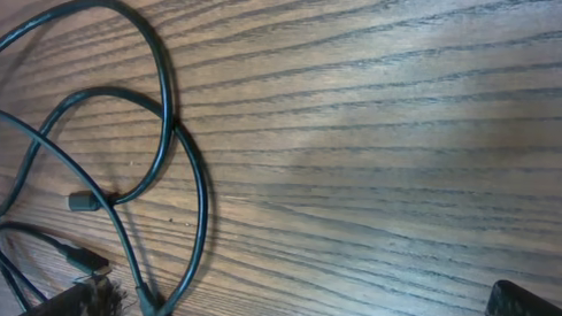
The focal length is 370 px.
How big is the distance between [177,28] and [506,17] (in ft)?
0.451

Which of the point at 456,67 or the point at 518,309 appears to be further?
the point at 456,67

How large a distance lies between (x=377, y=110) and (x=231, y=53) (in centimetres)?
7.0

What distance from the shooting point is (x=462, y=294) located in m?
0.144

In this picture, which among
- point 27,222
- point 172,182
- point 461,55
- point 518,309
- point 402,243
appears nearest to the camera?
point 518,309

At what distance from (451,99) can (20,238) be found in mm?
303

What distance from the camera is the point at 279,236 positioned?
17.8cm

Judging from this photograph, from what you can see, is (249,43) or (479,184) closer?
(479,184)

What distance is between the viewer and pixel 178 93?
187 millimetres

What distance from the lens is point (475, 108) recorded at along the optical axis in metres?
0.128

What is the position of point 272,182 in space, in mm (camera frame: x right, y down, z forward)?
(-3, 11, 173)

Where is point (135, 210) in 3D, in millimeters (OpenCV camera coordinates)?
(-83, 30, 220)

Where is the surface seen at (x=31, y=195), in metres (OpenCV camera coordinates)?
(-0.168, 0.026, 0.263)

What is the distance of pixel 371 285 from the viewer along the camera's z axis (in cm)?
16.2

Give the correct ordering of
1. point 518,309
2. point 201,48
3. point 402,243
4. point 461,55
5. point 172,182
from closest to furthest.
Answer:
point 518,309
point 461,55
point 402,243
point 201,48
point 172,182

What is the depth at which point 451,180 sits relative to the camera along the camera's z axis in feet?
0.448

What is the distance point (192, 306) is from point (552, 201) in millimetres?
187

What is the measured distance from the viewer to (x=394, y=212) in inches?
5.89

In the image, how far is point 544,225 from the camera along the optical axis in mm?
125

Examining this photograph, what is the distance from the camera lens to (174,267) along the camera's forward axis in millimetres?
216

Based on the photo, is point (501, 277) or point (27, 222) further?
point (27, 222)

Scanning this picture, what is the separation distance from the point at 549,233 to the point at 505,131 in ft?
0.132
